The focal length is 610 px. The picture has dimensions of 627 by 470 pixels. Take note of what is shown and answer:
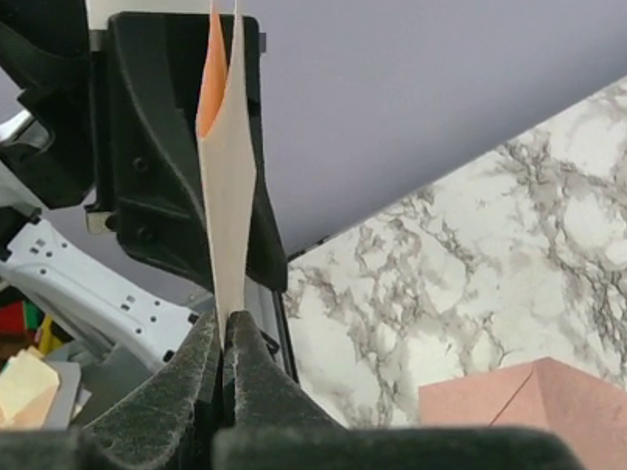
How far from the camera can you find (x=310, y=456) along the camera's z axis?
3.3cm

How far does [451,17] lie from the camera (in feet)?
2.50

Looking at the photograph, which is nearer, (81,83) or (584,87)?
(81,83)

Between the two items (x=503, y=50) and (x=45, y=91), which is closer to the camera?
(x=45, y=91)

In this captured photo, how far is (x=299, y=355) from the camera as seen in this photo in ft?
2.37

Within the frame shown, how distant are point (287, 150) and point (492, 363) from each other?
0.39m

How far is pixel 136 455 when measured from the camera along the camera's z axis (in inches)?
2.58

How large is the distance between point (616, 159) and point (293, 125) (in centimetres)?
37.9

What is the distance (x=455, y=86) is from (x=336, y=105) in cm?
15.6

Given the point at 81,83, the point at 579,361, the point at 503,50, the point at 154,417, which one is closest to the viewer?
the point at 154,417

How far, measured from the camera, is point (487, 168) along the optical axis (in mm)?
797

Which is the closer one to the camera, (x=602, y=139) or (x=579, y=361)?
(x=579, y=361)

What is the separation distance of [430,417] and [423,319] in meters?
0.12

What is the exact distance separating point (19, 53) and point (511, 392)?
477mm

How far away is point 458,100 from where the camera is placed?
826mm

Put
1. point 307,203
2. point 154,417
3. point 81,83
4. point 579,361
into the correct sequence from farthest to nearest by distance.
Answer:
point 307,203 → point 579,361 → point 81,83 → point 154,417

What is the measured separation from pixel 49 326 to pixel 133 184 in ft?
7.73

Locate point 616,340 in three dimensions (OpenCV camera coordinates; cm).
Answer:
(26.1, 9.1, 54.8)

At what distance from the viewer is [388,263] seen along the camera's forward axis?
2.505ft

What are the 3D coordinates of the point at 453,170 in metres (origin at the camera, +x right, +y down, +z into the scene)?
(0.185, -0.086, 0.834)

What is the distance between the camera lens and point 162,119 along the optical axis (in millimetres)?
232

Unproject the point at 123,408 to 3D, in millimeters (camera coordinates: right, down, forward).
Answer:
(-27, 25, 84)

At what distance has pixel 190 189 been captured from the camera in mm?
226
